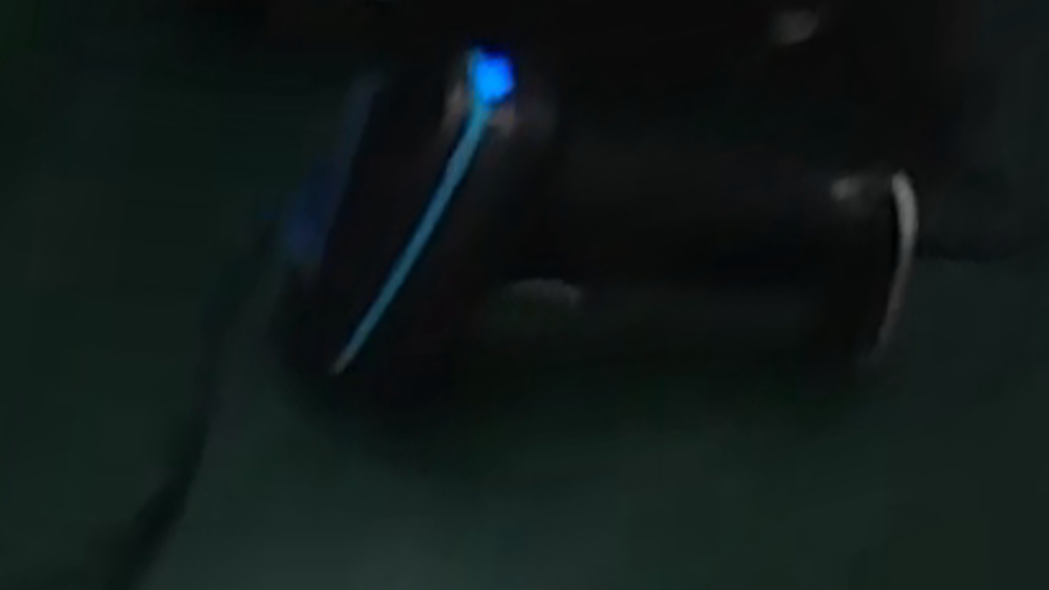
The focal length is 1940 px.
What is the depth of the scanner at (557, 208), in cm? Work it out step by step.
Opposite edges: (289, 237), (918, 199)
Actual span ≈ 17.4 cm
Apparent span = √((918 − 289)² + (237 − 199)²) = 630 px
Depth = focal length × actual span ÷ apparent span = 1940 × 17.4 ÷ 630 = 53.6 cm
